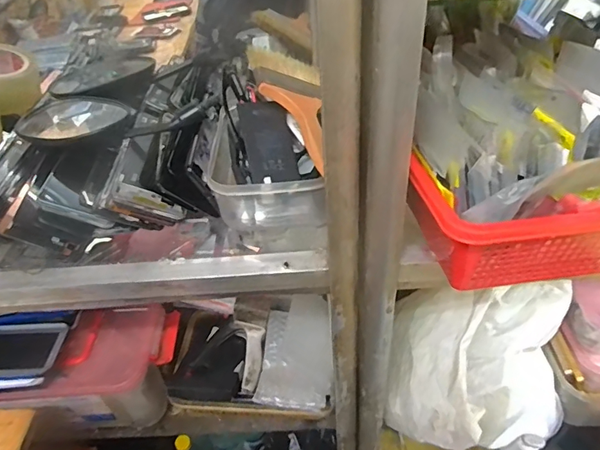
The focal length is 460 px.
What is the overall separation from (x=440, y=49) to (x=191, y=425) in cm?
65.1

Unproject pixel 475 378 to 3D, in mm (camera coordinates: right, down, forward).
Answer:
(213, 187, 577)

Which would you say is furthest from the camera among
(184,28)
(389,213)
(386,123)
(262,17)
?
(184,28)

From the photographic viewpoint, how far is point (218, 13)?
3.781ft

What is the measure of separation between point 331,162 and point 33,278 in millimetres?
317

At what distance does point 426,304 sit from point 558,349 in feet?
0.74

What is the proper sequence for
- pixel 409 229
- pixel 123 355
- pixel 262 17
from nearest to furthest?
pixel 409 229, pixel 262 17, pixel 123 355

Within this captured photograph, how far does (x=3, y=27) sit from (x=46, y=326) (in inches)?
49.93

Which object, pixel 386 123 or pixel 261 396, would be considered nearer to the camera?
pixel 386 123

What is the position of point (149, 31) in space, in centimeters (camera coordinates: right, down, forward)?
(-54.8, -70.4, 166.7)

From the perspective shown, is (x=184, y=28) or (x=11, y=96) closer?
(x=11, y=96)

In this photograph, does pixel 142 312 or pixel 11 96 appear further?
pixel 142 312

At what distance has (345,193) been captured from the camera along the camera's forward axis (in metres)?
0.37

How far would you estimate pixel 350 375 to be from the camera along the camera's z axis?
550 millimetres

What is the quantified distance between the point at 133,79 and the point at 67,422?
51.8 cm

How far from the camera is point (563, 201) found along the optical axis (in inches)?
12.97

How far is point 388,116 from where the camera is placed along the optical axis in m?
0.34

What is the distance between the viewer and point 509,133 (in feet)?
1.18

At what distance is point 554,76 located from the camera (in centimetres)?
41.2

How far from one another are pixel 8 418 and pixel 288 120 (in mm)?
506

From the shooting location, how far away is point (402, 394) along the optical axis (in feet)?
1.88

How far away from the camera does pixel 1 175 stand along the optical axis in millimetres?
499

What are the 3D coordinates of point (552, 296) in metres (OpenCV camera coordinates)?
(0.313, 0.089, 0.593)
